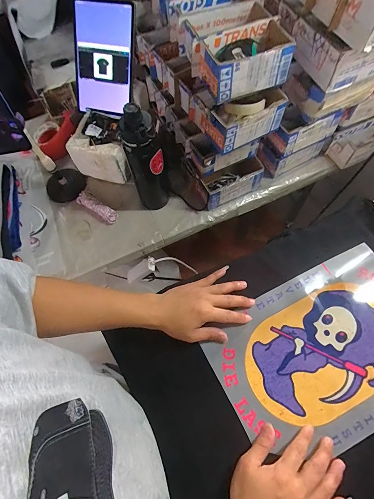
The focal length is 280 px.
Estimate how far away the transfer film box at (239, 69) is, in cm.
52.8
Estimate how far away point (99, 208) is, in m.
0.723
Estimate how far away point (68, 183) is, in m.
0.767
